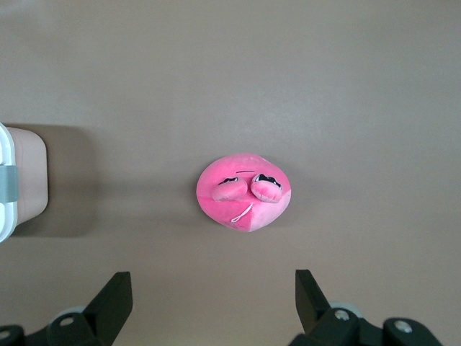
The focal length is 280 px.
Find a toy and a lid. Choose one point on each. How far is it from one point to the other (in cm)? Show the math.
Toy: pixel (243, 191), depth ~ 45.3 cm
Lid: pixel (9, 169), depth ~ 46.9 cm
Gap across the image ~ 40.0 cm
Depth gap = 46.9 - 45.3 = 1.6 cm
Straight-line distance = sqrt(gap across the image**2 + depth gap**2) = sqrt(40.0**2 + 1.6**2) = 40.0 cm
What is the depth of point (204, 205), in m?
0.538
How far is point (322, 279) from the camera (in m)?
0.658
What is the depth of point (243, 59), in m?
0.606
